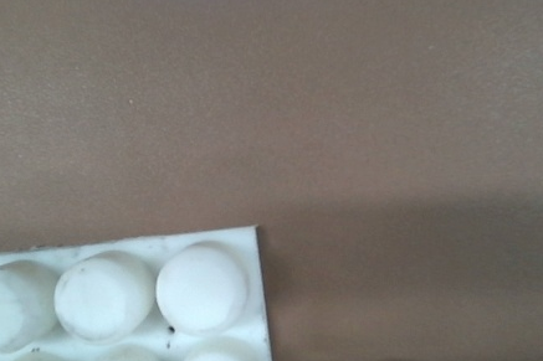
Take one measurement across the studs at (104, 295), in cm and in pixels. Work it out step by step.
True size ≈ 2.6 cm
Edges: (96, 256), (114, 338)
Size in the image = √((114 - 96)² + (338 - 256)²) = 84 px
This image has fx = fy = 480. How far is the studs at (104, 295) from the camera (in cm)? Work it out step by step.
Depth = focal length × true size / size in the image = 480 × 2.6 / 84 = 14.9 cm
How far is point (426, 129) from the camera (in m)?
0.151
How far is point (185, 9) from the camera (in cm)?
15.4
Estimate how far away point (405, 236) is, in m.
0.154
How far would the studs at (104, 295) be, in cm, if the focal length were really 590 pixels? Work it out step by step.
Depth = focal length × true size / size in the image = 590 × 2.6 / 84 = 18.3 cm
